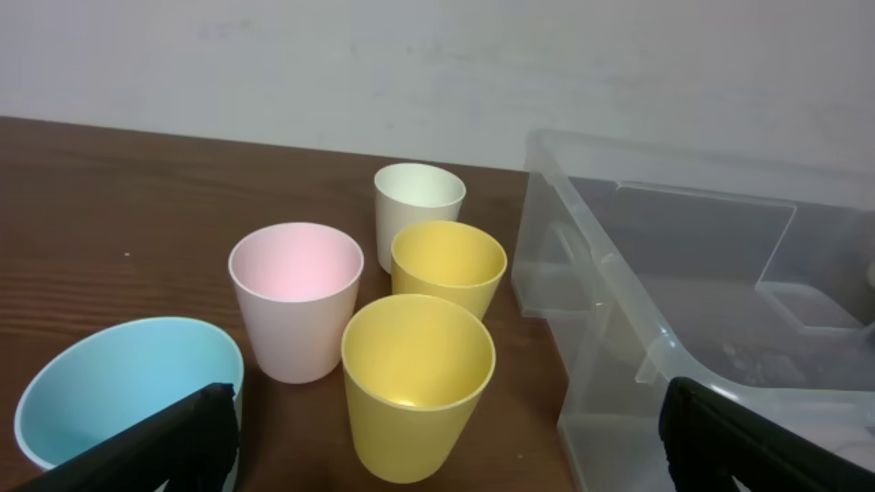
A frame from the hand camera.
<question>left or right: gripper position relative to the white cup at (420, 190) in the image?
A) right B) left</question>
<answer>A</answer>
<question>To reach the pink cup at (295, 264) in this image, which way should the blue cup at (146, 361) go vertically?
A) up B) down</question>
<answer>A</answer>
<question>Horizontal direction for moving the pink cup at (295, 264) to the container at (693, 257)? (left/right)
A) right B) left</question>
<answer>A</answer>
